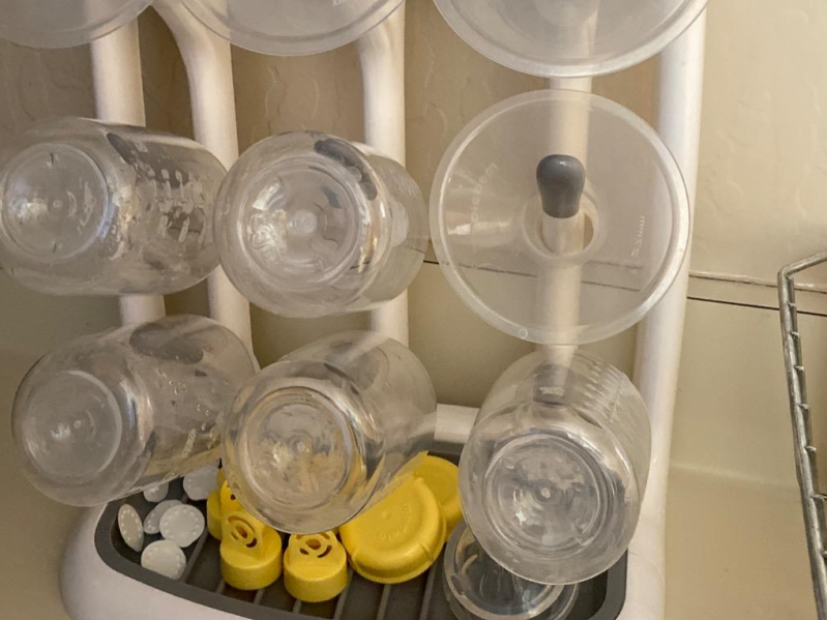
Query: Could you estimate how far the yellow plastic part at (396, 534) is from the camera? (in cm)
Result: 59.1
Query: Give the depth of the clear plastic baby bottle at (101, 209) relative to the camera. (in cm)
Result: 54.1
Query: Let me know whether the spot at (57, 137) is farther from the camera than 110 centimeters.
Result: Nope
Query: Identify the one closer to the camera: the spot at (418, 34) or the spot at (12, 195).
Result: spot at (12, 195)
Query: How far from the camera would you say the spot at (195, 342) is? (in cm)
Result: 61.0
